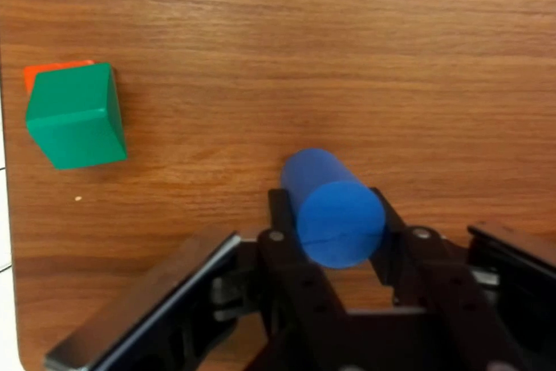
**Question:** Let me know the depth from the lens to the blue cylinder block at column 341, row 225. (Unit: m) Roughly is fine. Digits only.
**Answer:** 0.14

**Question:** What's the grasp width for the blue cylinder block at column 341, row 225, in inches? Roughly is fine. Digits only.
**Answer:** 1

